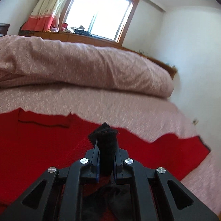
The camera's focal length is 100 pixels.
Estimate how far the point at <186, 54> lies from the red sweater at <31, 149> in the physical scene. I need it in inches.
86.2 in.

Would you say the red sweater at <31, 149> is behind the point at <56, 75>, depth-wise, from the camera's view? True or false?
False.

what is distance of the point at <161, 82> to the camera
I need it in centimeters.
59.1 cm.

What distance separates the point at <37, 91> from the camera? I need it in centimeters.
30.0 cm.

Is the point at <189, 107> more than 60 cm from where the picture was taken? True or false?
True.

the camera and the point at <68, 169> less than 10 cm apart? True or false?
True.

